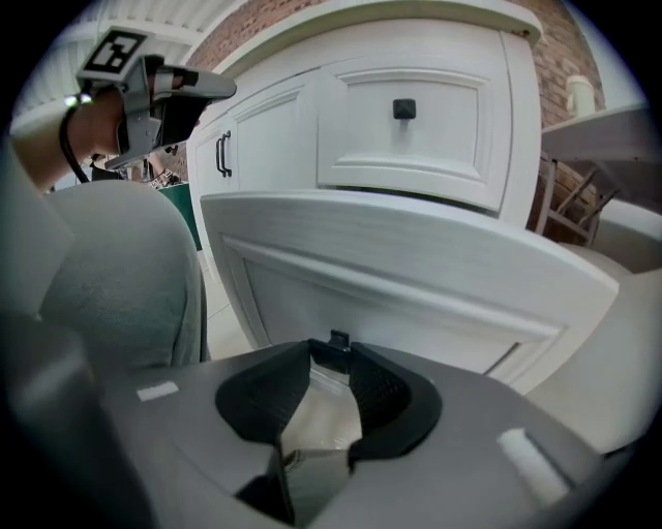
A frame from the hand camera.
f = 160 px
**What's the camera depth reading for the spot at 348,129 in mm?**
202 mm

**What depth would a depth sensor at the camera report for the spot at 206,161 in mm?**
381 mm

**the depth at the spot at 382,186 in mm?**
223 mm

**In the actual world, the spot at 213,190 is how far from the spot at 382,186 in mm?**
531 mm

